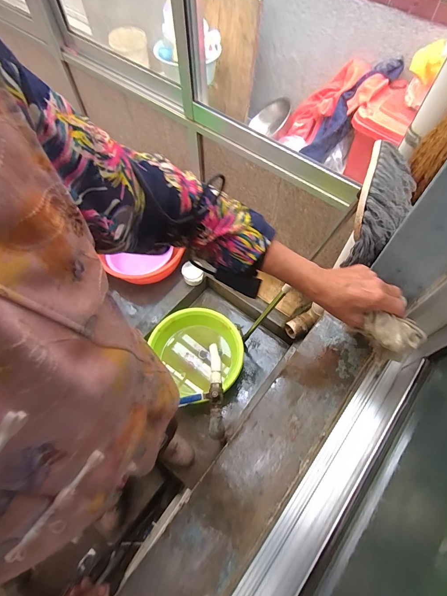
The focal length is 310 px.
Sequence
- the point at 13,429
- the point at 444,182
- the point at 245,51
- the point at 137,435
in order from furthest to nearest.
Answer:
1. the point at 245,51
2. the point at 444,182
3. the point at 137,435
4. the point at 13,429

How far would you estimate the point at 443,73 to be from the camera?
2.228 ft

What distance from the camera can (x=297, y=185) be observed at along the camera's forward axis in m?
1.041

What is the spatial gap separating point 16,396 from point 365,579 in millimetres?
813

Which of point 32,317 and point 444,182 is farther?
point 444,182

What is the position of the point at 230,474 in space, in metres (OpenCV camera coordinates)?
(0.013, 0.286, 0.492)

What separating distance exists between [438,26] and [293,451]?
1711 millimetres

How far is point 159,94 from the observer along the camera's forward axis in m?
1.210

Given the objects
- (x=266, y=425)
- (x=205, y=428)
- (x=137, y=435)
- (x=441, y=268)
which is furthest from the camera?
(x=205, y=428)

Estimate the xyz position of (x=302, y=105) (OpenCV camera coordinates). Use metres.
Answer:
(0.450, -1.077, 1.774)

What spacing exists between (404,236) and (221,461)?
1.490 ft

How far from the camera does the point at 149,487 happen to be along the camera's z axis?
3.653 ft

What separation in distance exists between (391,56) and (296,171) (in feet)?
3.155

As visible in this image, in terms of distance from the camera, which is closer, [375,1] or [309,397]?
[309,397]

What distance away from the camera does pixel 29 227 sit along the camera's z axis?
0.185 m

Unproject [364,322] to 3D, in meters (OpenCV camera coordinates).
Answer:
(0.200, 0.036, 0.431)

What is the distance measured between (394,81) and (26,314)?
182.0 cm

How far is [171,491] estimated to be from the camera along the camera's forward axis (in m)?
1.168

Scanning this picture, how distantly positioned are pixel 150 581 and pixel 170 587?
0.099ft

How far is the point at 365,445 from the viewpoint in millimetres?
489

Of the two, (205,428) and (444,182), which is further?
(205,428)

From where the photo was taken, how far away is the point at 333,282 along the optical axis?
0.421 m

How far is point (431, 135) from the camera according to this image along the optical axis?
0.559 meters
